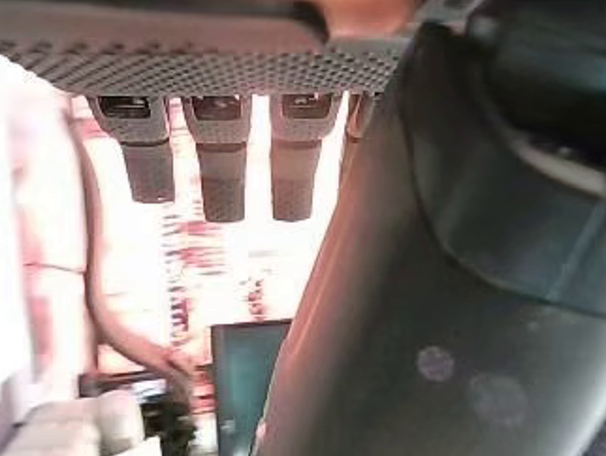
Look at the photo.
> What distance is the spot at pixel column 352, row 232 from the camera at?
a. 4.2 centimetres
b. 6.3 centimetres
b
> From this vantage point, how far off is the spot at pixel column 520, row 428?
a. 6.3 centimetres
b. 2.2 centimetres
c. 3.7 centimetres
a
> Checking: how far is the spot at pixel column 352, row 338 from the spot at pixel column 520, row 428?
2.0 centimetres
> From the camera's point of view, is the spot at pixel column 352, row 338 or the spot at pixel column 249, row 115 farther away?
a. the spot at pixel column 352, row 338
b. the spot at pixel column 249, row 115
b
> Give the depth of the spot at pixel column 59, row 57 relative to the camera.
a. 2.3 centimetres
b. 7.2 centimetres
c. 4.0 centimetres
b
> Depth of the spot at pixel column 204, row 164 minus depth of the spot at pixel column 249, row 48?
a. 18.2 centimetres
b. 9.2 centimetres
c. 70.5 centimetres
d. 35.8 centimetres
b
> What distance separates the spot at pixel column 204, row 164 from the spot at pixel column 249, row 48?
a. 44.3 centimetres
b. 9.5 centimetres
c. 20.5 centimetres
b
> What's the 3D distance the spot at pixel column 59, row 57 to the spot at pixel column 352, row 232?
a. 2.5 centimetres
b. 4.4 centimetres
b
